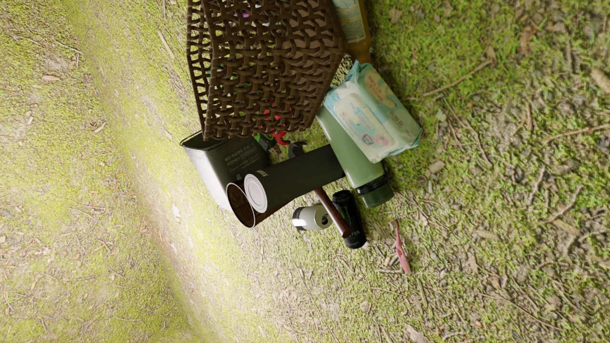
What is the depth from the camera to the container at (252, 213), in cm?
117.7
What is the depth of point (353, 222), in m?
1.00
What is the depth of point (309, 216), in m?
1.11
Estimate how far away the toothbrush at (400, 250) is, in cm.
94.9
